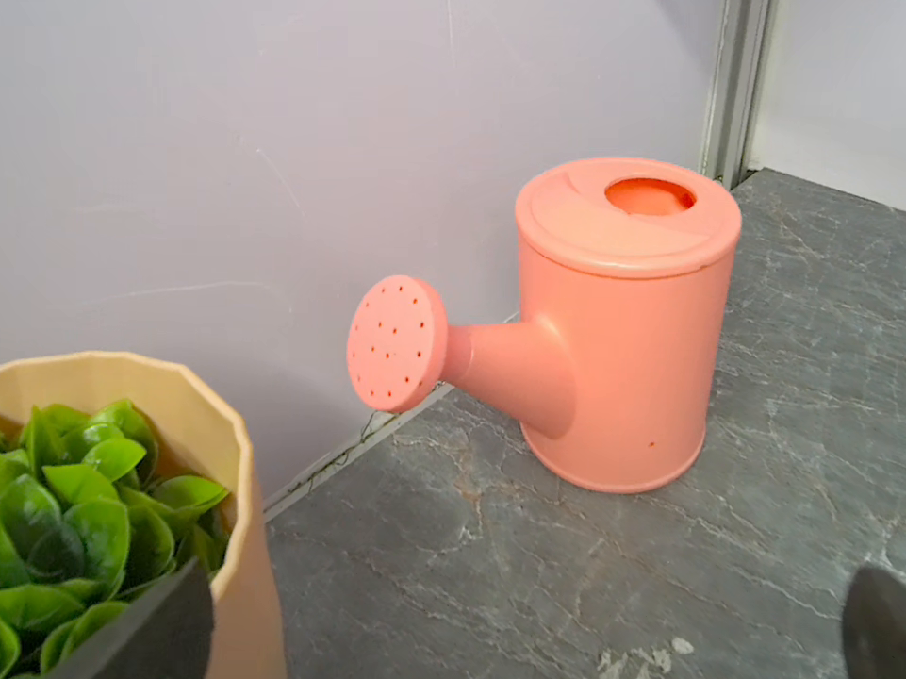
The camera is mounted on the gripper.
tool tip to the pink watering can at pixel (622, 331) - 0.162 meters
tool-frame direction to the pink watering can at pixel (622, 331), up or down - down
